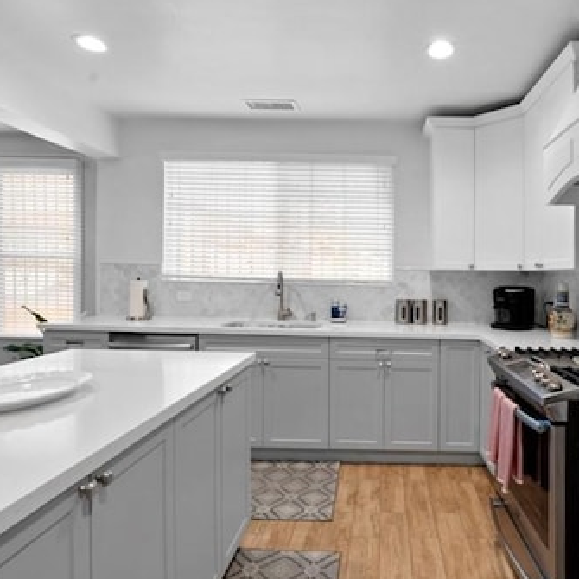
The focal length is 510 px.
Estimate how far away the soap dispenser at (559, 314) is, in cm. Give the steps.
Opposite edges: (559, 284), (562, 337)
Physical size ≈ 34.8 cm
Apparent size = √((562 - 559)² + (337 - 284)²) = 53 px
Depth = focal length × physical size / apparent size = 510 × 34.8 / 53 = 334.9 cm
